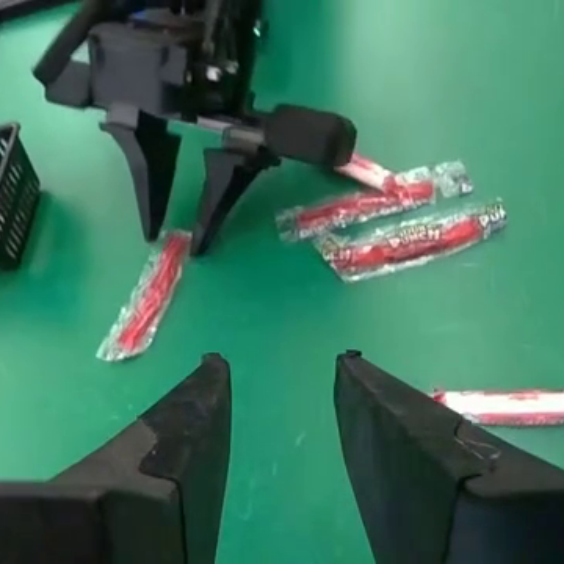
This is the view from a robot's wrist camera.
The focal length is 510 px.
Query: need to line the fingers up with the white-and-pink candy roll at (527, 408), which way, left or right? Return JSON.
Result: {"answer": "right"}
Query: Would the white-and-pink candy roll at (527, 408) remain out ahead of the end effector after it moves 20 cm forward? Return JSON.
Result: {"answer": false}
